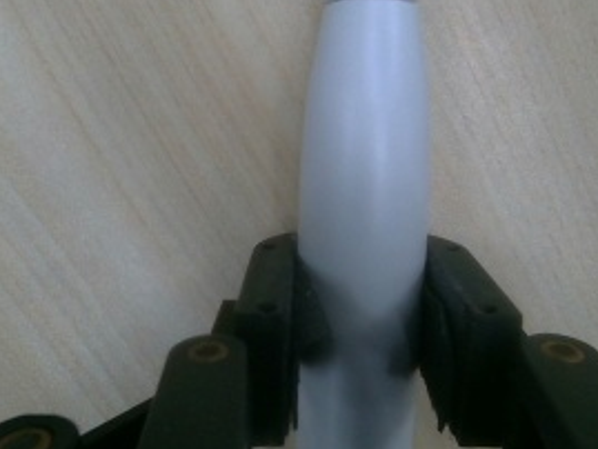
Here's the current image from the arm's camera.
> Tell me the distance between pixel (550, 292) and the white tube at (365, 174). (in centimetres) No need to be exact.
6
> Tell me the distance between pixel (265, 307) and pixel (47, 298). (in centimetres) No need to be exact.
7
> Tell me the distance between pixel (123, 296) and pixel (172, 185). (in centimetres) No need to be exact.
3
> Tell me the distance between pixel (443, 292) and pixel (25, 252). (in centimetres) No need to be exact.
9
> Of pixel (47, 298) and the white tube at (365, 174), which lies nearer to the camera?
white tube at (365, 174)
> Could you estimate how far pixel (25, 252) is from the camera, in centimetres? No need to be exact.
11
